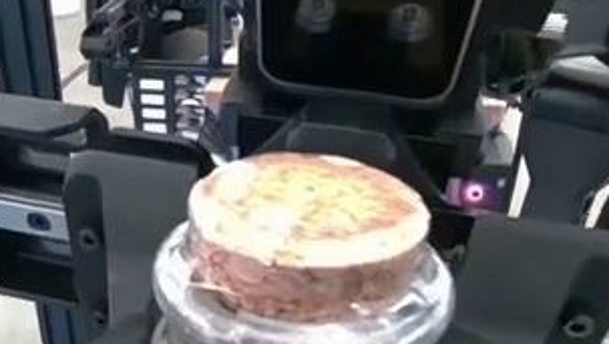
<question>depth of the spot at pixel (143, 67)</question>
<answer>1806 millimetres.</answer>
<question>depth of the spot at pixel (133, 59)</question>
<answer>1815 millimetres.</answer>
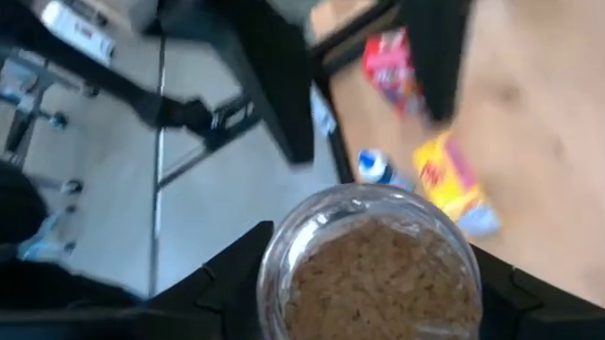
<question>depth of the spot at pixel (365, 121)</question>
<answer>553 millimetres.</answer>
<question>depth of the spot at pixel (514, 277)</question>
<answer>69 millimetres.</answer>
